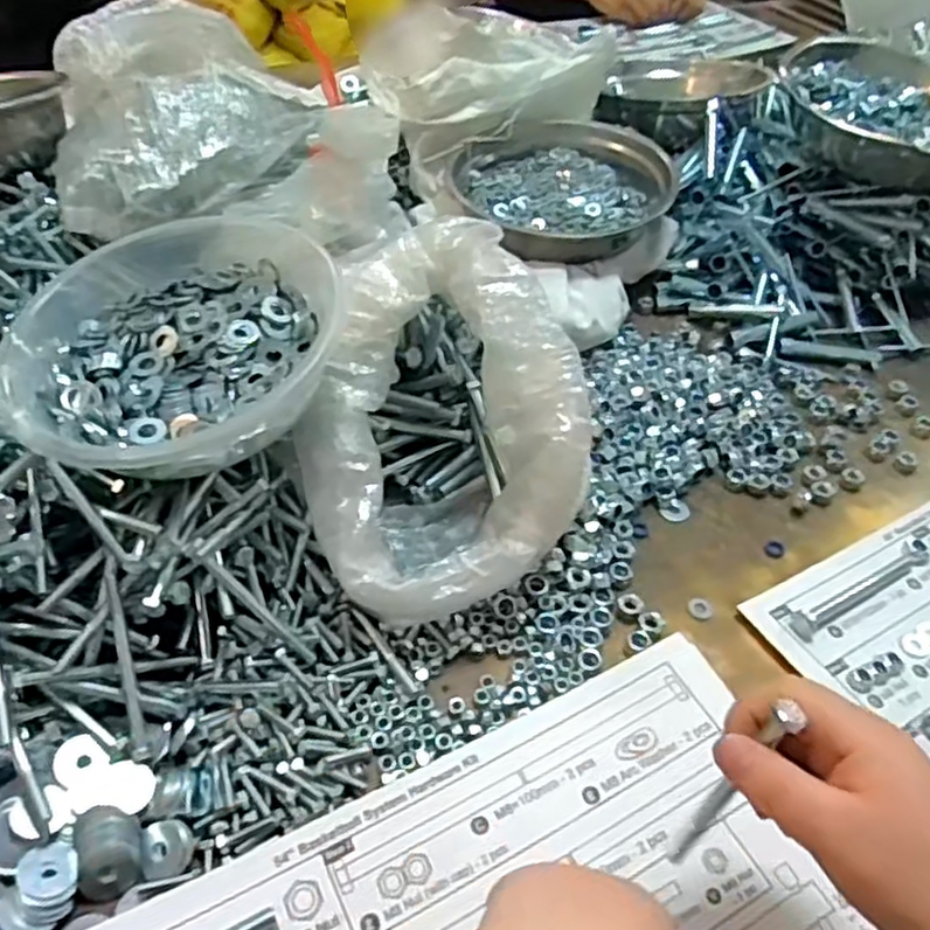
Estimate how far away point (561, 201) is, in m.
0.750
